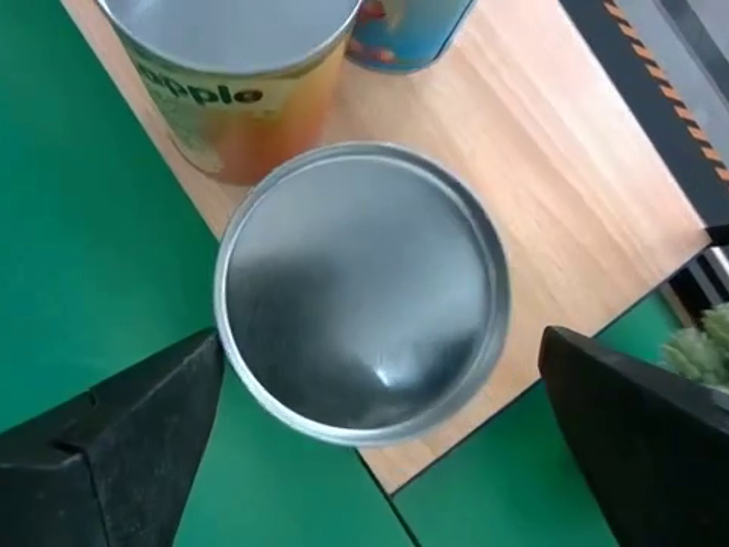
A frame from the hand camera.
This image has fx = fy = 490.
> From this vantage point, how far off is the pineapple can at pixel (231, 69)?
(A) 2.9 inches (B) 4.3 inches (C) 6.3 inches (D) 2.0 inches
B
> Judging by depth only, is the surface at (676, 91) nearer to the viewer than the surface at (664, 269)?
(A) No (B) Yes
A
> How far away from the viewer does the surface at (708, 524) sit?
(A) 1.5 inches (B) 2.6 inches
B
